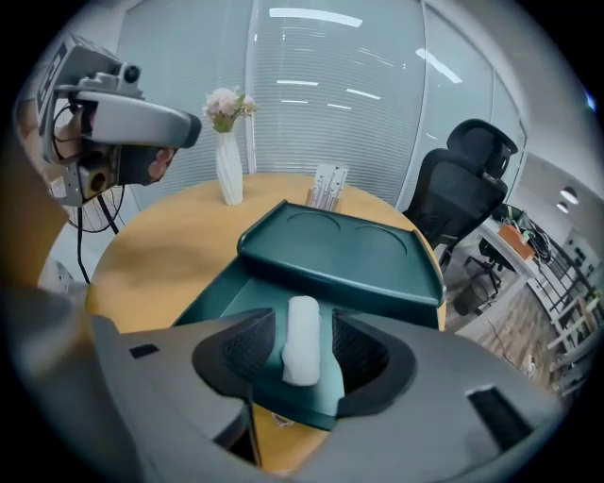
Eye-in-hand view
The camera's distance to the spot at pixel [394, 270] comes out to 153 mm.
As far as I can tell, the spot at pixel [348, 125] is 691 mm from the camera.
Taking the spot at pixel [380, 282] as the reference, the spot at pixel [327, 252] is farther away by 34 mm.
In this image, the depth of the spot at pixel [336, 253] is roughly 172 mm.
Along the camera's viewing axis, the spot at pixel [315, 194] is 407 mm out.
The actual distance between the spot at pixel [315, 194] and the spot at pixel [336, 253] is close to 278 mm.
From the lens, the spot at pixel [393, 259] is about 167 mm away.
